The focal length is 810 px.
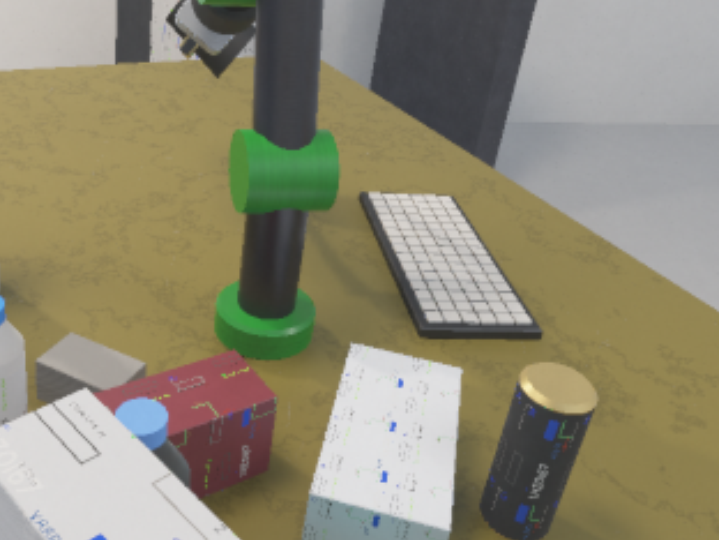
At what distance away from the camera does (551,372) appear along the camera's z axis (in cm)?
59.7

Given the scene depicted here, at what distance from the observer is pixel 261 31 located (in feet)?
2.153

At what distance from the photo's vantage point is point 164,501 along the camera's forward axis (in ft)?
1.154

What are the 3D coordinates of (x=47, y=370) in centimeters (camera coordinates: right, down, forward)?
(-25.5, 8.2, 65.0)

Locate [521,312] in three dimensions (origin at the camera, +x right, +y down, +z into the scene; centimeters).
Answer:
(16.9, 4.4, 88.3)

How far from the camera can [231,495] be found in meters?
0.625

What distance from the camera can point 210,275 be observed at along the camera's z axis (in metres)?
0.874

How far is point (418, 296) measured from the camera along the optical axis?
0.874 m

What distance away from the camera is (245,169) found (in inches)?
26.59

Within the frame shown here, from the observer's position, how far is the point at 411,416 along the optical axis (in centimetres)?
63.6

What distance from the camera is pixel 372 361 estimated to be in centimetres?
68.6
